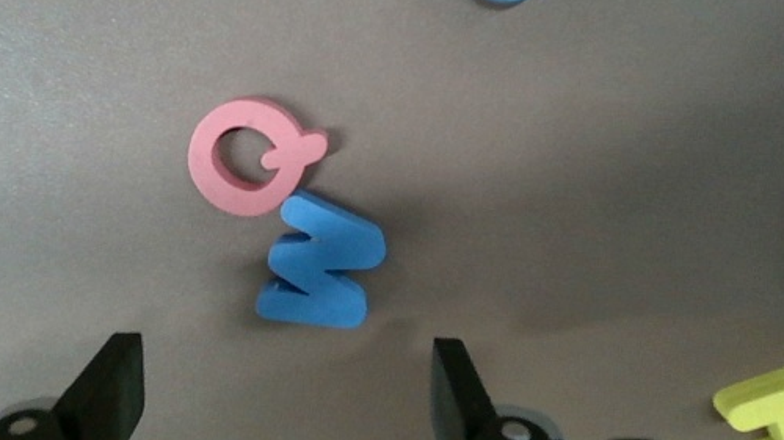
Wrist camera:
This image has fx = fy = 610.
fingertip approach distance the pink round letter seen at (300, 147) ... 0.6cm
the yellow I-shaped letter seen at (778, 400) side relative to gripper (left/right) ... right
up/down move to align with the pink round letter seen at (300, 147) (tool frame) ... up: 6.2cm
